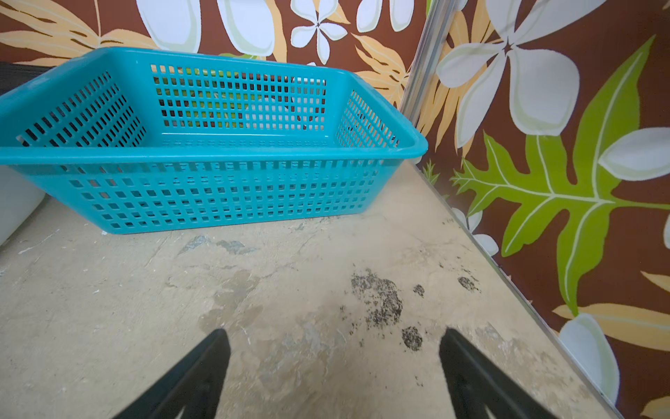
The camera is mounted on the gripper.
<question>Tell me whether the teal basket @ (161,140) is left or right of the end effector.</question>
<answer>Left, that's it.</answer>
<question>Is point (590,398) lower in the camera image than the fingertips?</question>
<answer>Yes.</answer>
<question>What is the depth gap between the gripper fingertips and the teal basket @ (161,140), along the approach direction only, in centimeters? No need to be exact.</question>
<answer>Around 29 centimeters to go.</answer>
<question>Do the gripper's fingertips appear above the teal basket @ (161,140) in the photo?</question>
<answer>No.</answer>
